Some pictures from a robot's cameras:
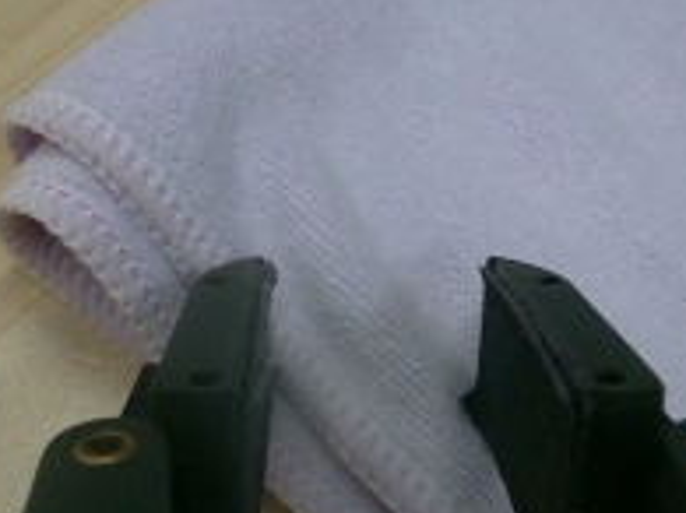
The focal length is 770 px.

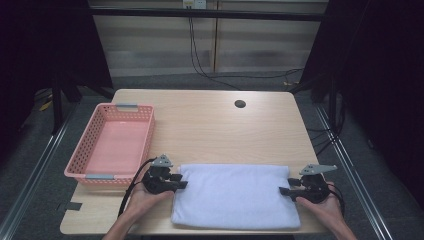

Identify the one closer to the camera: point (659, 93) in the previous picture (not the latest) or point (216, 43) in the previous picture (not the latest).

Point (216, 43) in the previous picture (not the latest)

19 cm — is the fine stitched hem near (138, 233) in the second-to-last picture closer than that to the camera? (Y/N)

Y

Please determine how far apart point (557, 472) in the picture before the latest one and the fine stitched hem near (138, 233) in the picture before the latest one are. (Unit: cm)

5.4 cm

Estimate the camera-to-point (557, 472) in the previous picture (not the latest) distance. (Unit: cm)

7.5 cm

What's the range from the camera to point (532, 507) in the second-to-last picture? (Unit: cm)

8.1 cm

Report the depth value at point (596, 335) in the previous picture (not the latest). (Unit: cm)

8.1 cm

